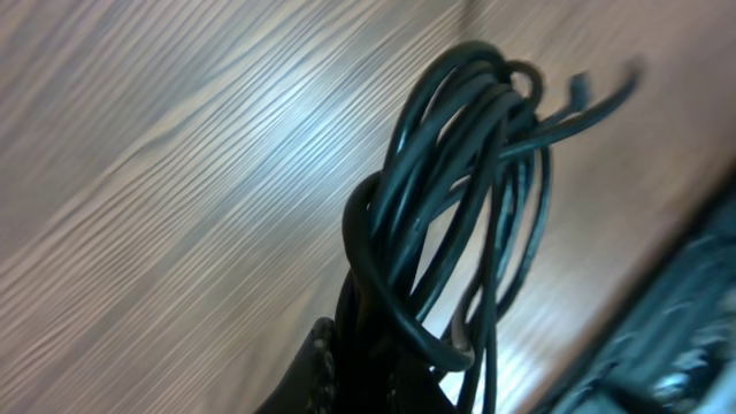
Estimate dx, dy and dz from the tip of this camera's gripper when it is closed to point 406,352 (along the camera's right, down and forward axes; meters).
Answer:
(0.009, -0.004, -0.020)

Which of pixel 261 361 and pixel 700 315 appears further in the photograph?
pixel 700 315

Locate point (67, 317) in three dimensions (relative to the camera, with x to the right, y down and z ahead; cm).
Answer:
(-21.2, 7.8, 26.0)

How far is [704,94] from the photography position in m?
0.334

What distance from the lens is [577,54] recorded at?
317 mm

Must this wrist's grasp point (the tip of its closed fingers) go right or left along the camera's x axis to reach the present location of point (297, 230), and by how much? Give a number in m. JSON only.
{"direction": "left", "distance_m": 0.053}

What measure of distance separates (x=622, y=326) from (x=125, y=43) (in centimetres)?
44.0

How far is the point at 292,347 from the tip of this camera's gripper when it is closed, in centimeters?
20.7

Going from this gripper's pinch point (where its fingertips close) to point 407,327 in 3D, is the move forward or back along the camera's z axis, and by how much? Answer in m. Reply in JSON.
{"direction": "back", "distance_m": 0.020}

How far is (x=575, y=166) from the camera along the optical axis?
0.315 metres

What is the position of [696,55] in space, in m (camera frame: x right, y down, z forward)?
(0.294, -0.136, 0.333)

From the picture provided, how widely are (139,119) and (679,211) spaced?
0.450 m

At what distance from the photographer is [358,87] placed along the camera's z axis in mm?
290

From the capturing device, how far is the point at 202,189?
273 mm

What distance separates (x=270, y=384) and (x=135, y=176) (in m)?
0.182

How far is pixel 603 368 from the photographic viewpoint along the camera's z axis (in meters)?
0.297

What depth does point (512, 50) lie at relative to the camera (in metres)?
0.309

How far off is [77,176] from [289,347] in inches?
7.67

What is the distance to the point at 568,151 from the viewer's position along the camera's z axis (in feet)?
1.032

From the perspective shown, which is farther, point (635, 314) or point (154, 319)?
point (635, 314)

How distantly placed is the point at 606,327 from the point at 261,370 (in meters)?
0.283

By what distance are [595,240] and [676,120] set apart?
135 millimetres

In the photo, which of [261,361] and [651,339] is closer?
[261,361]

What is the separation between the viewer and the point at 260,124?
0.280 meters

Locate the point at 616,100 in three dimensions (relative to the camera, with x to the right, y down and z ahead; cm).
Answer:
(21.5, -9.3, 32.1)
